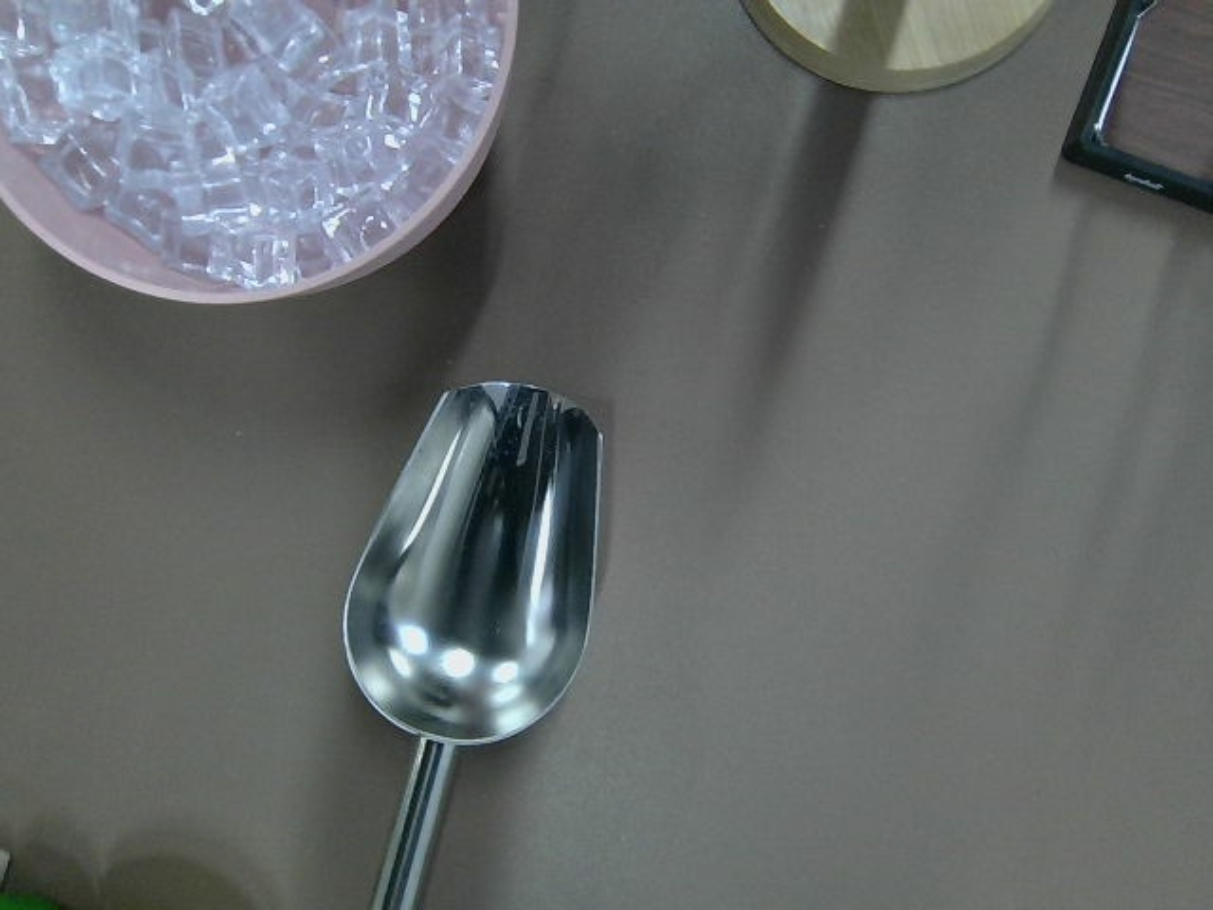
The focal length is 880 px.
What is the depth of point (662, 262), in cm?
38.5
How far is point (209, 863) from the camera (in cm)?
39.9
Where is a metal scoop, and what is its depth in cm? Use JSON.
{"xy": [469, 596], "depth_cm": 36.3}
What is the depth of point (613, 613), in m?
0.389
